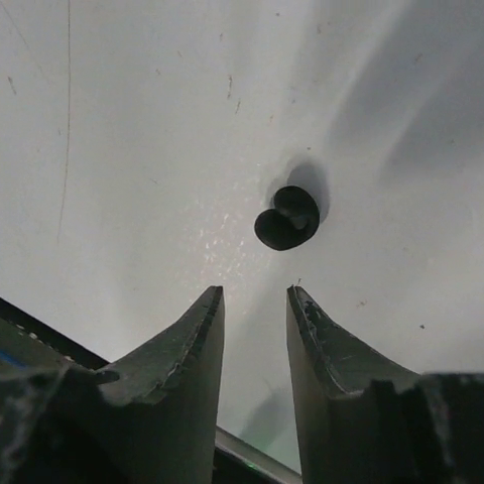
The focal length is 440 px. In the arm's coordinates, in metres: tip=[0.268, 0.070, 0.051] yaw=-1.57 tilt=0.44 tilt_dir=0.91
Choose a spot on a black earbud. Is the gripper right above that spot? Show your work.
Black earbud: pixel (286, 222)
Going straight down, the gripper lands at: (282, 245)
Gap right in the picture ≈ 0.001 m
Gap up in the picture ≈ 0.008 m
Picture right, in the arm's axes = (cos(yaw), sin(yaw)) = (cos(-1.57), sin(-1.57)) = (0.001, -1.000)
Picture up, in the arm's axes = (-sin(yaw), cos(yaw)) = (1.000, 0.001)
Move = gap right × picture right + gap up × picture up = 0.001 × (0.001, -1.000) + 0.008 × (1.000, 0.001) = (0.008, -0.001) m
Target = tip + move = (0.268, 0.070) + (0.008, -0.001) = (0.276, 0.069) m
Distance to move = √(0.008² + (-0.001)²) = 0.008 m
Lined up (within 0.02 m)? 0.008 < 0.02, so yes
